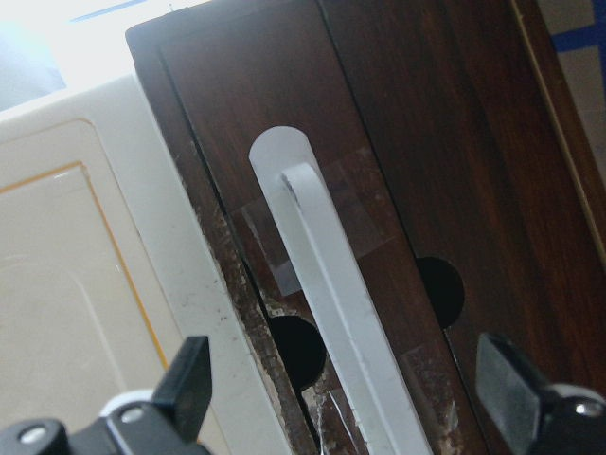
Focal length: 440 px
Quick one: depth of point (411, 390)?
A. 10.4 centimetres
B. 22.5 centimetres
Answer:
B
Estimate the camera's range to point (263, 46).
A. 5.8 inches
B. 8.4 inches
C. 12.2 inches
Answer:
B
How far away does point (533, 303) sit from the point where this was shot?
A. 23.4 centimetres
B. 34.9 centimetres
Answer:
A
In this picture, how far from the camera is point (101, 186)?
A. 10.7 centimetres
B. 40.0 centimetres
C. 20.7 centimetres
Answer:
C
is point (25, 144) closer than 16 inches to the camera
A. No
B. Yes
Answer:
B
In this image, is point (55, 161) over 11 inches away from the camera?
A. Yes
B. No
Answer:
B
